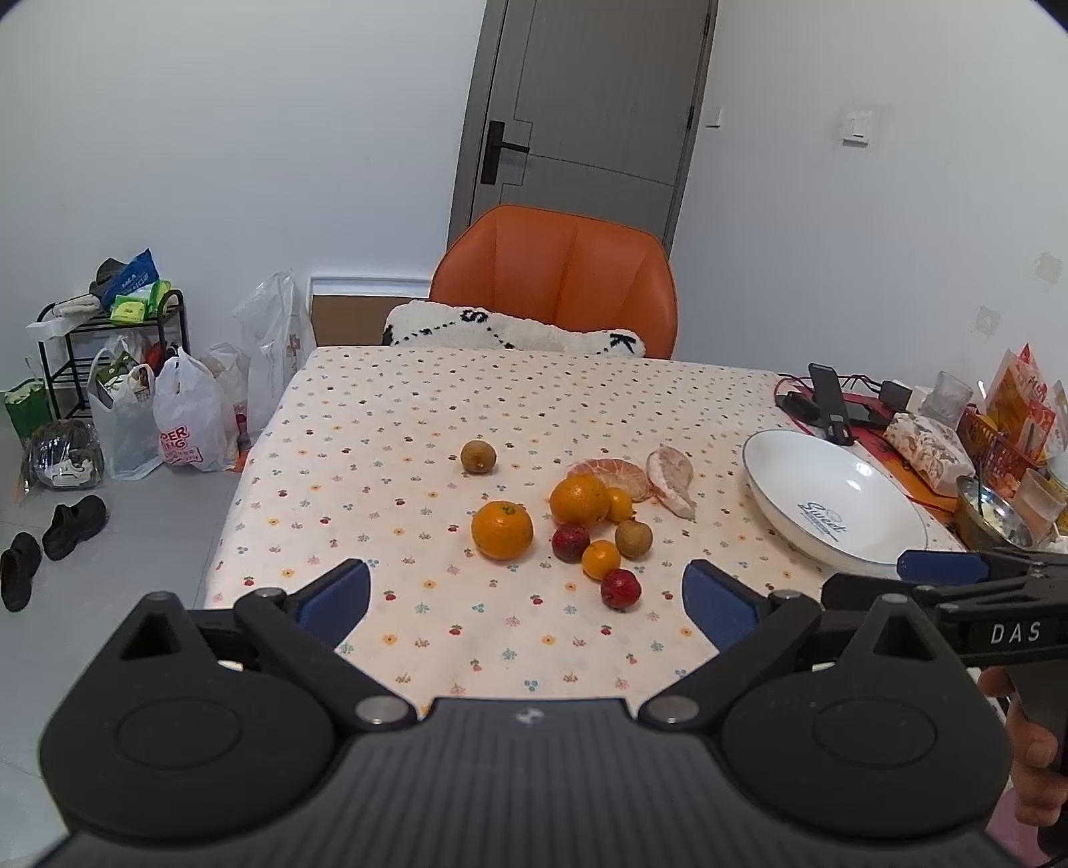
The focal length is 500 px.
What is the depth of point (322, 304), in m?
1.58
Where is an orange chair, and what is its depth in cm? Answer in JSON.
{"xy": [555, 278], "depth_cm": 95.9}
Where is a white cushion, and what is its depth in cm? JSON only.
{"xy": [514, 331], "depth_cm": 88.3}
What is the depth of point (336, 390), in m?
0.48
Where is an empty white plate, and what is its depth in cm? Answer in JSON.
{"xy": [835, 505], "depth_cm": 43.0}
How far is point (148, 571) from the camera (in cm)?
102.2
